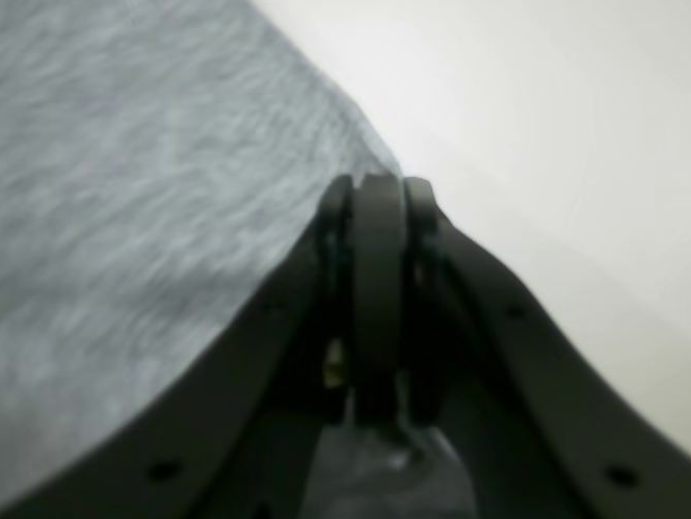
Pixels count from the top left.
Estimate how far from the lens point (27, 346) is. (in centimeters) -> Close to 16.6cm.
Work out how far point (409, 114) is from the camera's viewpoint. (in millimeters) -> 170mm from the camera.
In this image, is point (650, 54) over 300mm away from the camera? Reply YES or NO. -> NO.
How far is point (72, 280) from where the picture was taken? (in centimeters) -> That's 16.4cm.
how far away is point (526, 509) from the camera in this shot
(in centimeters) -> About 6.5cm.
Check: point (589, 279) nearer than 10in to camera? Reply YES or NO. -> YES.
